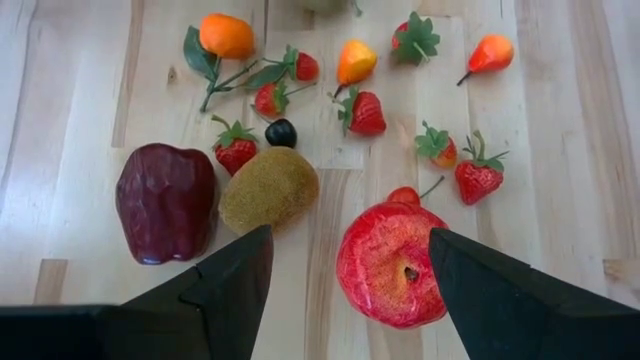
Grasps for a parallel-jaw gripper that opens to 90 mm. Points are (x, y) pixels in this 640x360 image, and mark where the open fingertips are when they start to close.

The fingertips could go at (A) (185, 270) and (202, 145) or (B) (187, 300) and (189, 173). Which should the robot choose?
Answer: A

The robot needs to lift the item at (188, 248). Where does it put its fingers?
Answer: [[165, 269], [190, 146]]

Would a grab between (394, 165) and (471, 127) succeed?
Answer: Yes

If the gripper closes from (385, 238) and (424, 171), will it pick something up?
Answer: No

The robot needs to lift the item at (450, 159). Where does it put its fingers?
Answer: [[418, 170], [453, 129]]

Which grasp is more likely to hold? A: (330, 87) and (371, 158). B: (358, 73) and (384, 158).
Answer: A

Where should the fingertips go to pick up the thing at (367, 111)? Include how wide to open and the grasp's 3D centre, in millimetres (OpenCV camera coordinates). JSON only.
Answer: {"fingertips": [[324, 113], [399, 122]], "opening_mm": 61, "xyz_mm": [31, -53, 262]}

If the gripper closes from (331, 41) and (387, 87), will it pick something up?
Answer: Yes

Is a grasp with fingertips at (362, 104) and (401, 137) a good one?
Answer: No

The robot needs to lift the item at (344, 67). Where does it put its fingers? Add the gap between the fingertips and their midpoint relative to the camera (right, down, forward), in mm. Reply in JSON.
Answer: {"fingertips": [[325, 69], [387, 71]], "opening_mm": 52, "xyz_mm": [28, -95, 272]}

